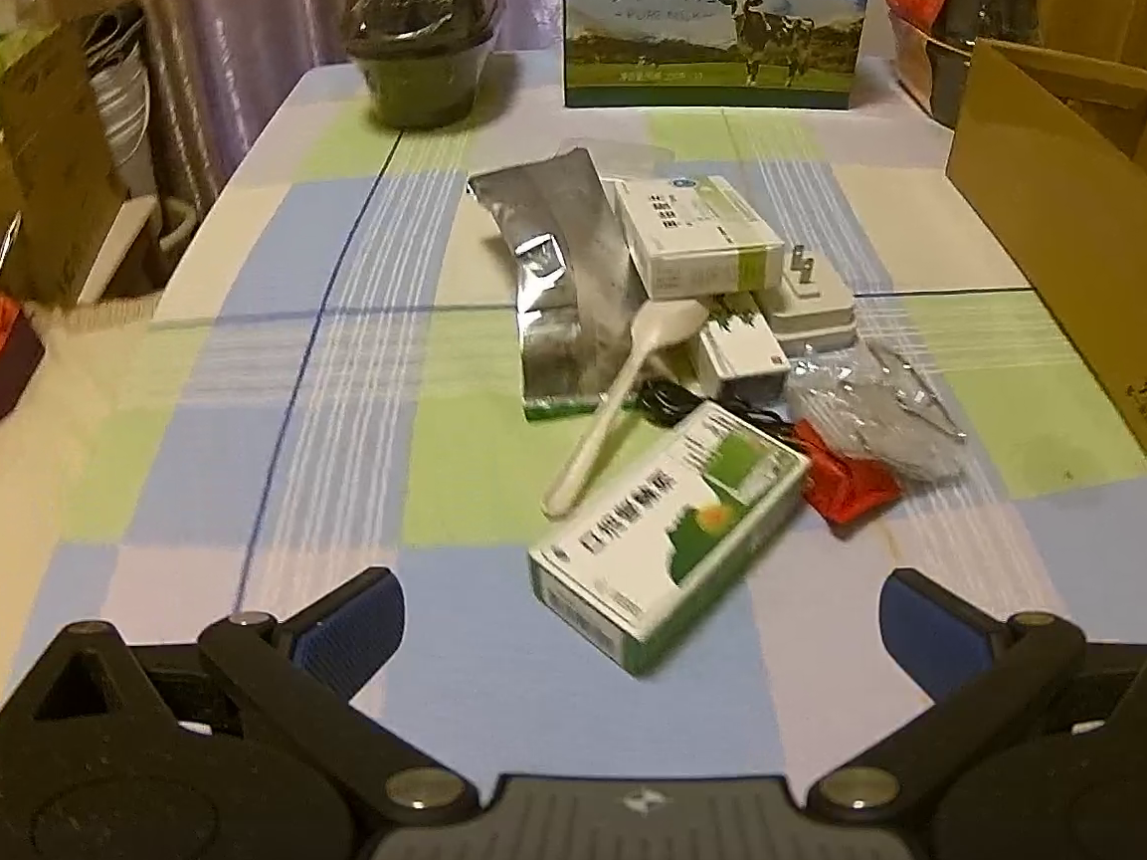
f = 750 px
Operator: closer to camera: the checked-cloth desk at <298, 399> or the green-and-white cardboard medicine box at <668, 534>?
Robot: the green-and-white cardboard medicine box
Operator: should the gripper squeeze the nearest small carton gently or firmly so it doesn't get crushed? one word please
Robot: gently
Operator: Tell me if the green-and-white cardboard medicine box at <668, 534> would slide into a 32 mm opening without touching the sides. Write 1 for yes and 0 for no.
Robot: 0
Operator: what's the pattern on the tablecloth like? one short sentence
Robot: it has big pastel checks in blue, green, pink and cream, with thin stripes running through them.
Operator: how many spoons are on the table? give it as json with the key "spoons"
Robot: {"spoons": 1}
